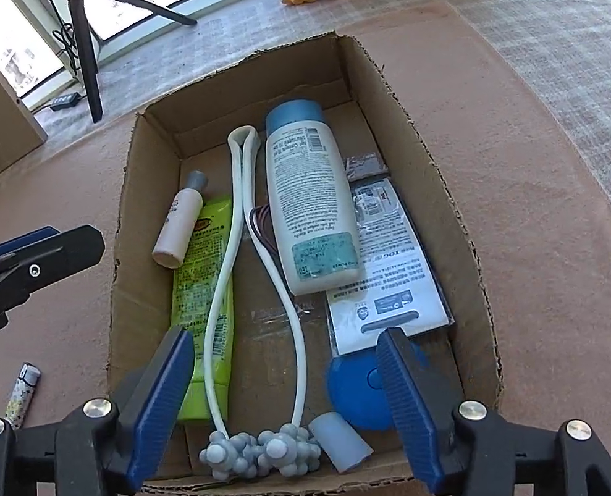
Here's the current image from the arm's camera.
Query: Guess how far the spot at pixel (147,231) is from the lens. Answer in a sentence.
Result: That's 23.2 cm.
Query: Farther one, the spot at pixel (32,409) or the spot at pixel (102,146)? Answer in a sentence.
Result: The spot at pixel (102,146) is deeper.
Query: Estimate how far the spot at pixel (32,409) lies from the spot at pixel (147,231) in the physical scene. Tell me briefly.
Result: Approximately 19.4 cm.
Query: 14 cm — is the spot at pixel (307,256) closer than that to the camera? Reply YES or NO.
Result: NO.
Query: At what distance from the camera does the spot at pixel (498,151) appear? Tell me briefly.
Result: About 23.4 cm from the camera.
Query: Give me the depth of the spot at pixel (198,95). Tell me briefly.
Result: About 26.3 cm.
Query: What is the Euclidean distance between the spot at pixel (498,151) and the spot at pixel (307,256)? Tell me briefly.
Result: Somewhere around 15.7 cm.
